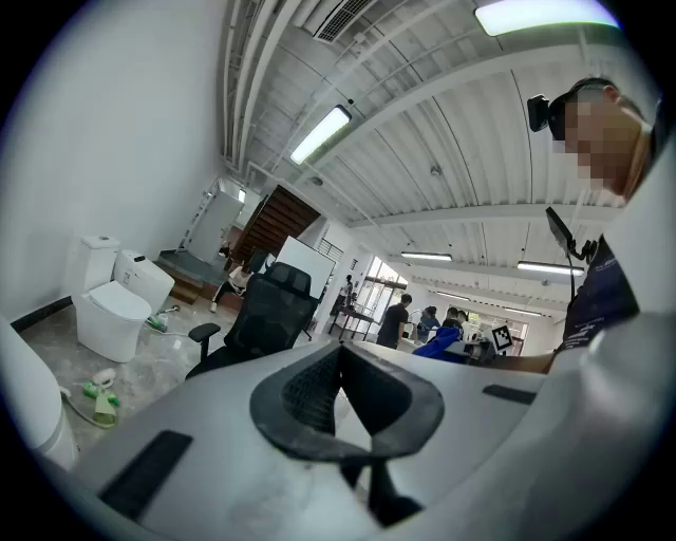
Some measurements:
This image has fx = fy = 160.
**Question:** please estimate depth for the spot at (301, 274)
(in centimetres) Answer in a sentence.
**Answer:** The depth of the spot at (301, 274) is 115.1 centimetres.

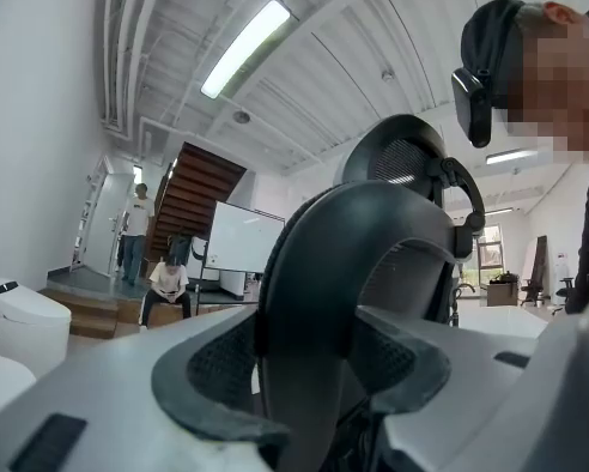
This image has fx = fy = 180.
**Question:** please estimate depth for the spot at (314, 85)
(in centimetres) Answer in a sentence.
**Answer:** The depth of the spot at (314, 85) is 162.8 centimetres.

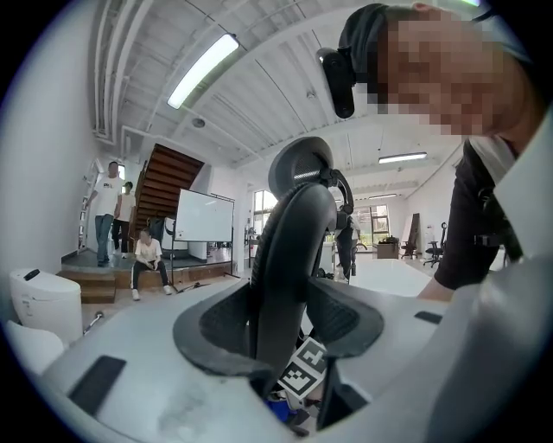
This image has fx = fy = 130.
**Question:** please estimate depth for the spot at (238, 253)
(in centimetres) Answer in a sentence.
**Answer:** The depth of the spot at (238, 253) is 319.7 centimetres.

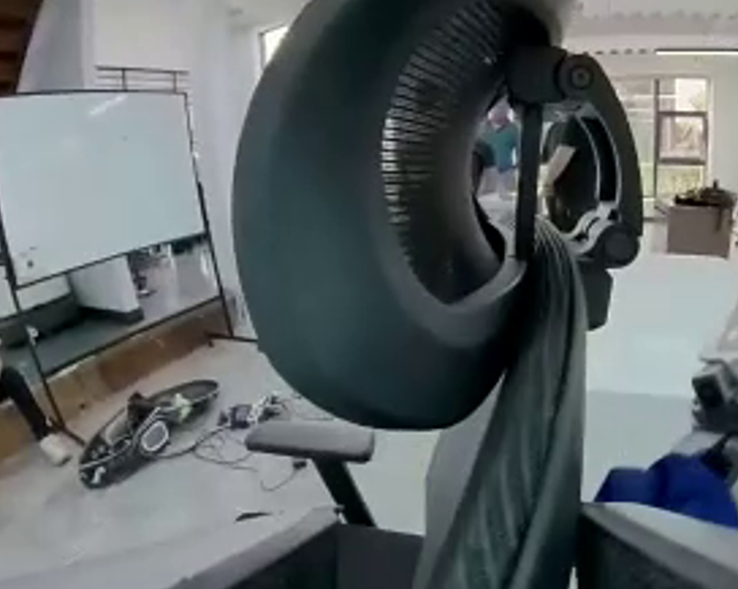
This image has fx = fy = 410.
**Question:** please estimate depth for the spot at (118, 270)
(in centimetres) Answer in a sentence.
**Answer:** The depth of the spot at (118, 270) is 266.4 centimetres.

